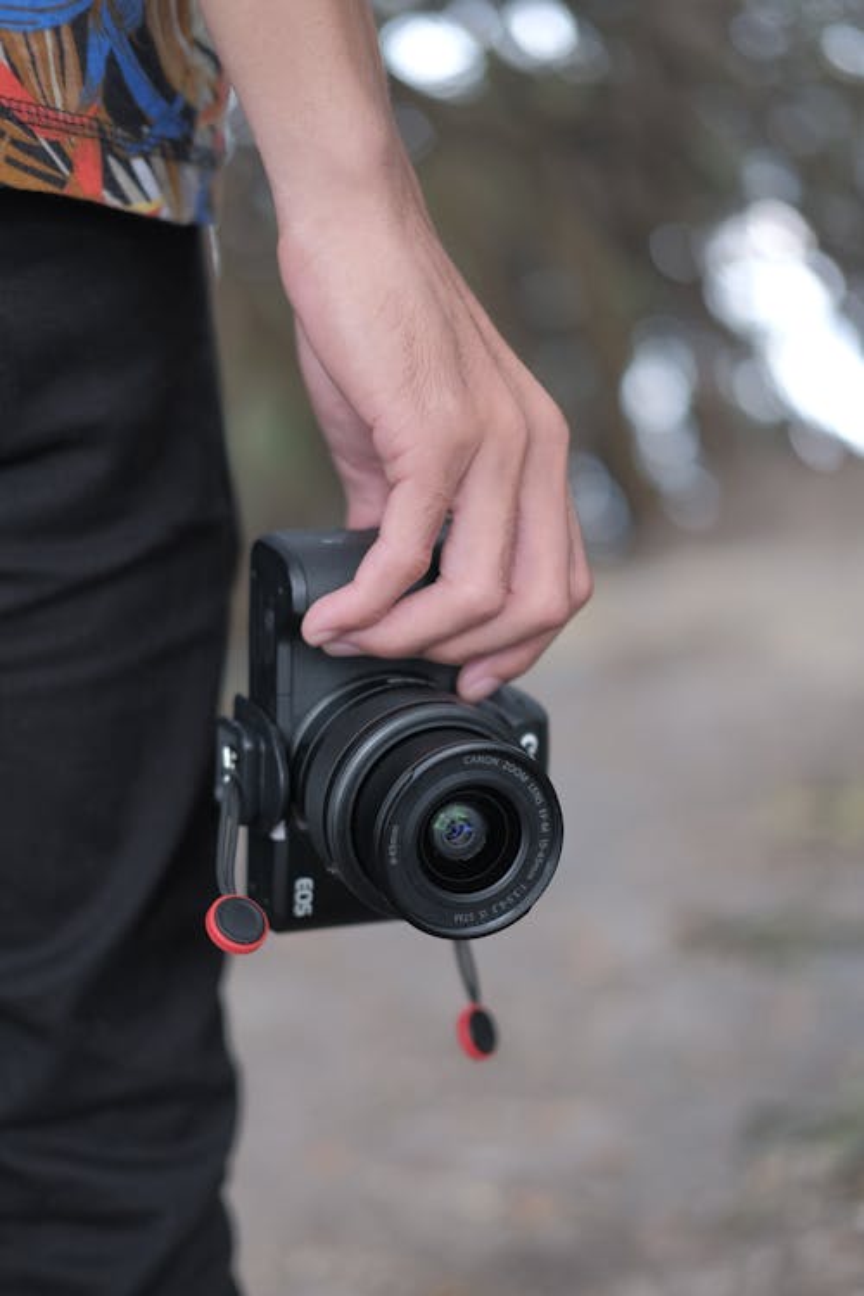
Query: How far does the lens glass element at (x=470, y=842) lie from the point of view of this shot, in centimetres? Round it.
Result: About 64 cm.
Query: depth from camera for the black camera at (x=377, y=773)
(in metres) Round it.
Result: About 0.63 m.
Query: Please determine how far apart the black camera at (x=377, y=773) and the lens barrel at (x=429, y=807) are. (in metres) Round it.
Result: About 0.02 m.
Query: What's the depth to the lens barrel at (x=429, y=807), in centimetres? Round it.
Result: About 61 cm.
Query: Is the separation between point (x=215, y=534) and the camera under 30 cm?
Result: No.
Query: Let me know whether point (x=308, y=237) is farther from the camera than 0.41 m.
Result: Yes.
